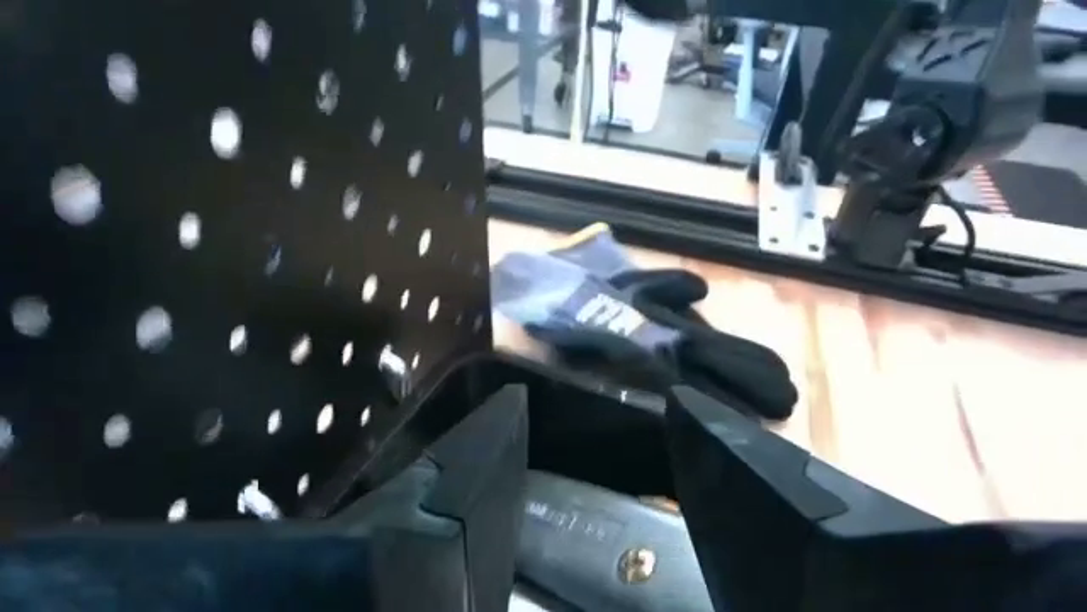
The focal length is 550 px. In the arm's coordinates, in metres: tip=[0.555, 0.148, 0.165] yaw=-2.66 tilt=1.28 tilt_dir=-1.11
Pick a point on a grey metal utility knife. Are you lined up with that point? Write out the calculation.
Grey metal utility knife: at (605, 551)
Going straight down, the gripper lands at: (578, 559)
Offset right in the image ≈ 0.006 m
Offset up in the image ≈ 0.001 m
Image right, in the arm's axes = (cos(yaw), sin(yaw)) = (cos(-2.66), sin(-2.66)) = (-0.886, -0.463)
Image up, in the arm's axes = (-sin(yaw), cos(yaw)) = (0.463, -0.886)
Move = offset right × image right + offset up × image up = 0.006 × (-0.886, -0.463) + 0.001 × (0.463, -0.886) = (-0.005, -0.004) m
New position = tip + move = (0.555, 0.148) + (-0.005, -0.004) = (0.550, 0.144) m
Length of the move = √((-0.005)² + (-0.004)²) = 0.006 m
Lined up (within 0.02 m)? 0.006 < 0.02, so yes
